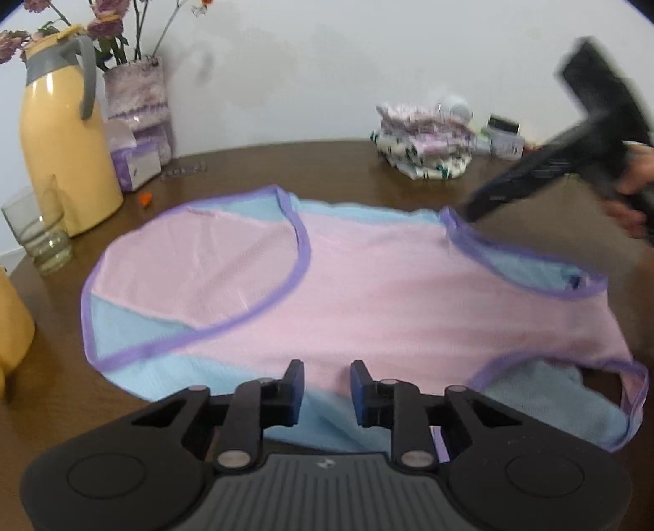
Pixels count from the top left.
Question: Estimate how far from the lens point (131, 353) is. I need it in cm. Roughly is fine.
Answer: It's 19 cm away.

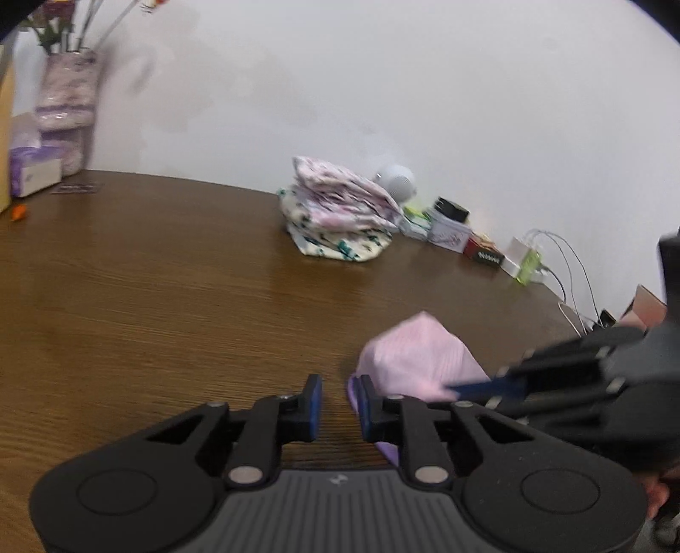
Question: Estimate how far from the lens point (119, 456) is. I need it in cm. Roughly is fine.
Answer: It's 6 cm away.

